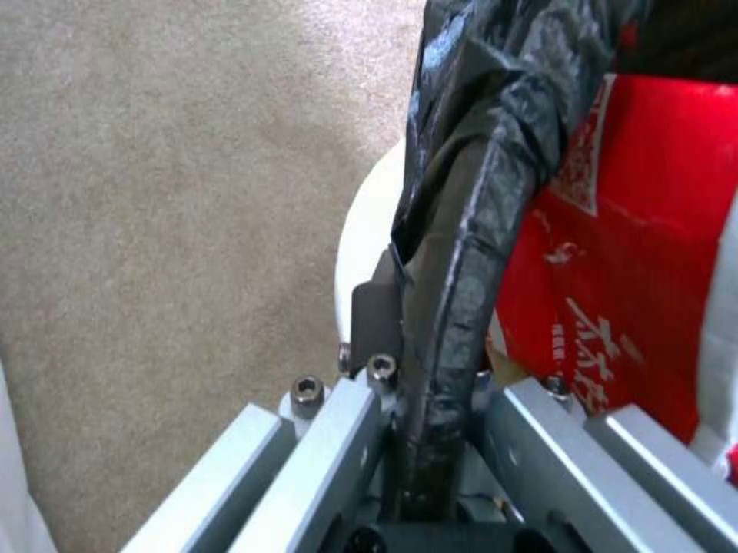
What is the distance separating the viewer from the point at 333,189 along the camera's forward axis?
0.517 metres

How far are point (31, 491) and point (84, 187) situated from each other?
0.229 metres

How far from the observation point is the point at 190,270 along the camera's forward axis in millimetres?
423

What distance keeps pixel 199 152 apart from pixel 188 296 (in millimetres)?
141

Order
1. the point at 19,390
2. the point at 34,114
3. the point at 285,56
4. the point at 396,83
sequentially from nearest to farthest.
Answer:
the point at 19,390 < the point at 34,114 < the point at 285,56 < the point at 396,83

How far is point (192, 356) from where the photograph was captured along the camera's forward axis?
399 millimetres

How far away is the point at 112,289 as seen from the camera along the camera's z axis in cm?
39.0

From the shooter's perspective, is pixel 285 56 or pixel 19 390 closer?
pixel 19 390

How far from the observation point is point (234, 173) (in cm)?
47.2

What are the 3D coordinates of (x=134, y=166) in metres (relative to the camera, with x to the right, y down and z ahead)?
(-0.270, -0.096, 0.432)

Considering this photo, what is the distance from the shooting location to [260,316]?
436 mm

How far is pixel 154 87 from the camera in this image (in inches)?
18.34

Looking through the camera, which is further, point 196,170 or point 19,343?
point 196,170

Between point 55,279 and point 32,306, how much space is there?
0.026 meters

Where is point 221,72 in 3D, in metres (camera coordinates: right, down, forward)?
(-0.197, -0.207, 0.504)

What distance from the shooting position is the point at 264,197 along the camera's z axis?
478 millimetres

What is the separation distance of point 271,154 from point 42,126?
246 millimetres
